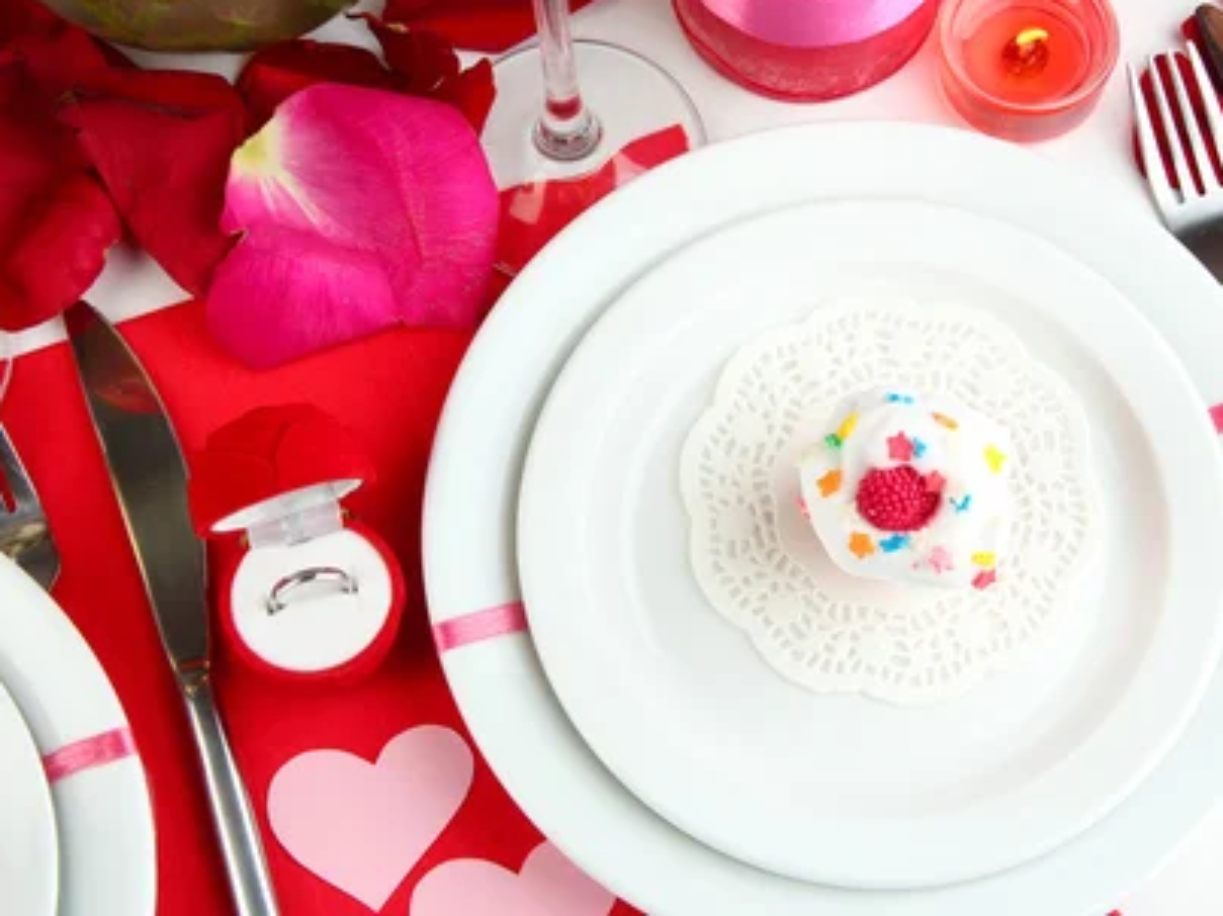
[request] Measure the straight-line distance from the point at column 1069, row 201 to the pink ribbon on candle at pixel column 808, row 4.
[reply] I'd say 87 mm.
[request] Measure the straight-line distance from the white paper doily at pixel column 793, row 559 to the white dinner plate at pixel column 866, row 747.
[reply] I'd say 51 mm.
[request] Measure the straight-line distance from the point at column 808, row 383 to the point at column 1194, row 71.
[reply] I'd say 150 mm.
